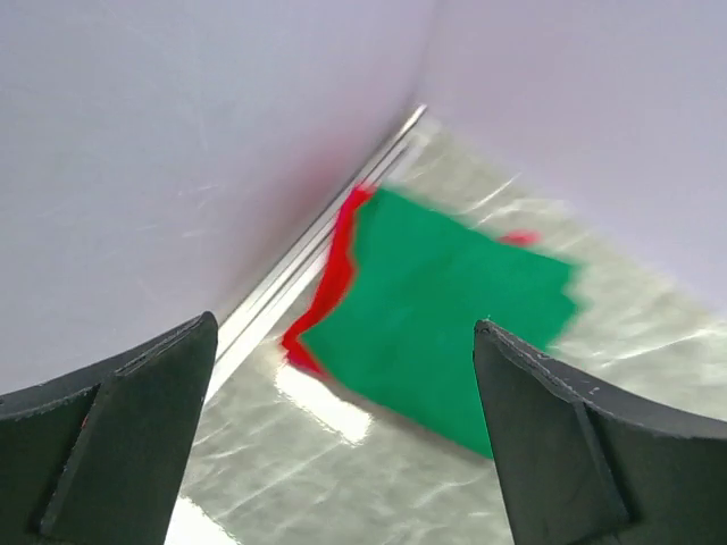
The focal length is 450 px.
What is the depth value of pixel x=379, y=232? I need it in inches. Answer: ~16.7 in
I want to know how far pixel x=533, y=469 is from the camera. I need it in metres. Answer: ~0.096 m
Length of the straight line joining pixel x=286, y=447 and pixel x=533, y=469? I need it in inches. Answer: ~14.8 in
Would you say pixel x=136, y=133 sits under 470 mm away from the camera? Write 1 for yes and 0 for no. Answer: 1
